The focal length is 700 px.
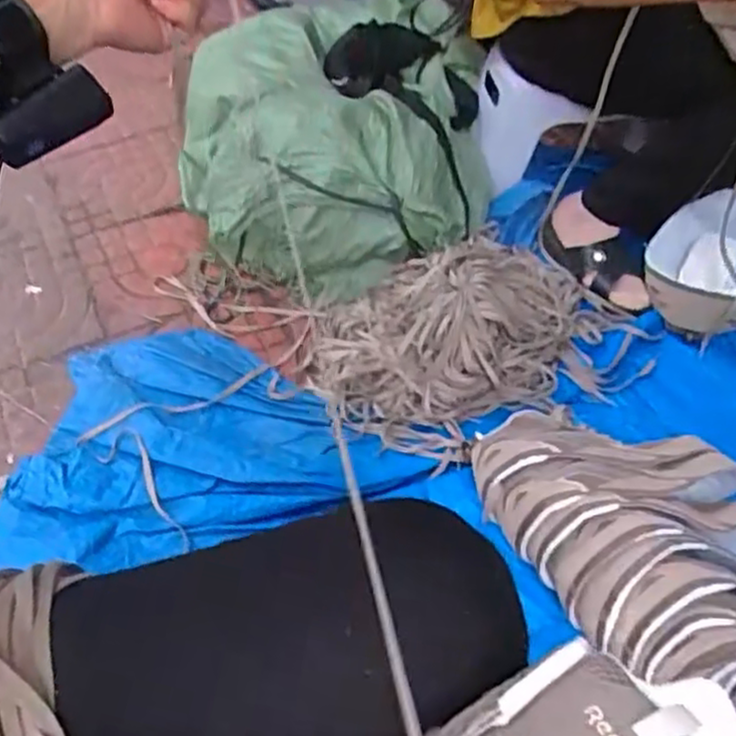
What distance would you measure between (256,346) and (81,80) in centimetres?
65.9

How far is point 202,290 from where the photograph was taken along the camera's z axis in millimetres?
1109

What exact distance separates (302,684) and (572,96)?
1008mm

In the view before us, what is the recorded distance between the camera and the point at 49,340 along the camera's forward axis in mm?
1050

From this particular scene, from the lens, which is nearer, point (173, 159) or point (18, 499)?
point (18, 499)

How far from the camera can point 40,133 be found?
0.400 meters

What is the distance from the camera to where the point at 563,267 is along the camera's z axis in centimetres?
111.7

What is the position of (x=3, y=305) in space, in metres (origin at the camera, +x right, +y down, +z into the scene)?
(-0.584, -0.100, 1.087)

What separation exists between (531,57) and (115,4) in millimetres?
778

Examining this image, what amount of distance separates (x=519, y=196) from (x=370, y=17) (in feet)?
1.352

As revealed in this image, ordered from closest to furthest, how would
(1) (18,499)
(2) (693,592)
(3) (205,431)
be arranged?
(2) (693,592), (1) (18,499), (3) (205,431)

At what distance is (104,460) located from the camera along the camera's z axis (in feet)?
2.898

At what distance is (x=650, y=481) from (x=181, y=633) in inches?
21.40

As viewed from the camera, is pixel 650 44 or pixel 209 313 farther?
pixel 209 313

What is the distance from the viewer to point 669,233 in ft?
3.493

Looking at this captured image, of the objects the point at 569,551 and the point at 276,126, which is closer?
the point at 569,551

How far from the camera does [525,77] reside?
109.5 cm

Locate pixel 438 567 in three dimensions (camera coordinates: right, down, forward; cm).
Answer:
(3.4, 9.8, 35.1)

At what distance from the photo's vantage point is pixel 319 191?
1020 millimetres

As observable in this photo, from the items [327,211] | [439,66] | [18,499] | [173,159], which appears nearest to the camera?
[18,499]

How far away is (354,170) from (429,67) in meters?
0.324

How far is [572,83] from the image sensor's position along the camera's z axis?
1.054 meters

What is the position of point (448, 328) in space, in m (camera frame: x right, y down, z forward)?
(0.102, -0.050, 0.900)
